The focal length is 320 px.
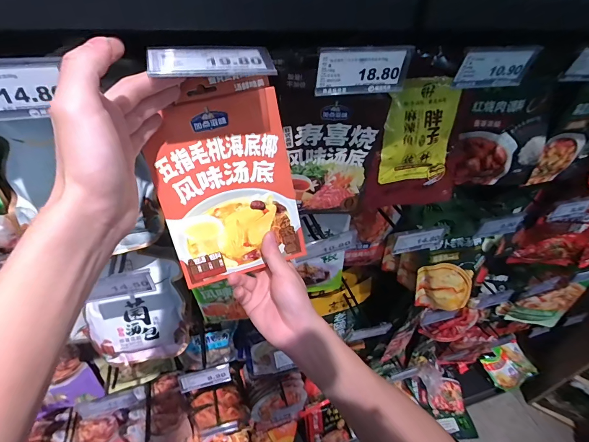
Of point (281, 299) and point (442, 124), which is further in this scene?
point (442, 124)

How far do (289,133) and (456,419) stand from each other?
1528mm

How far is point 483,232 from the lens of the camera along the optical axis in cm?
62.7

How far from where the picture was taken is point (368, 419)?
35.2 centimetres

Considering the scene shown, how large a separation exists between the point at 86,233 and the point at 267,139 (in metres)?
0.199

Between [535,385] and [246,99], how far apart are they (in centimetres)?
214.5

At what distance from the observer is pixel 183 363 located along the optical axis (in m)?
0.893

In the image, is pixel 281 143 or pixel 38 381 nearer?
pixel 38 381

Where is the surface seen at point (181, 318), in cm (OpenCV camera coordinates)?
(-20.7, 17.8, 58.1)

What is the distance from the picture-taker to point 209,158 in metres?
0.322

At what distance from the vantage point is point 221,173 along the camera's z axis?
12.94 inches

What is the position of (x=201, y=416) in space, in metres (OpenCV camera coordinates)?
(-0.289, 0.602, 0.983)

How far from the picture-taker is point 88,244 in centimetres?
18.7

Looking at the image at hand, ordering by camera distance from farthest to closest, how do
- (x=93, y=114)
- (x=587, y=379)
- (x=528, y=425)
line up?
1. (x=528, y=425)
2. (x=587, y=379)
3. (x=93, y=114)

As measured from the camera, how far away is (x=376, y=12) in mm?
332

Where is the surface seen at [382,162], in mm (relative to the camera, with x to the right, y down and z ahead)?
(142, -95, 524)

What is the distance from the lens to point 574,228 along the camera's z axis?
0.928m

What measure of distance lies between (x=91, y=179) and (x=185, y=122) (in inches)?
6.05

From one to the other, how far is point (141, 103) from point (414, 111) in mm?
393

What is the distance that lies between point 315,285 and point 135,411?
73.9 centimetres

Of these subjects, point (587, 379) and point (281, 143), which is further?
point (587, 379)

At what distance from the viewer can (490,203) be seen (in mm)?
705

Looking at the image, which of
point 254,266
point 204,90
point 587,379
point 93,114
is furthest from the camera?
point 587,379
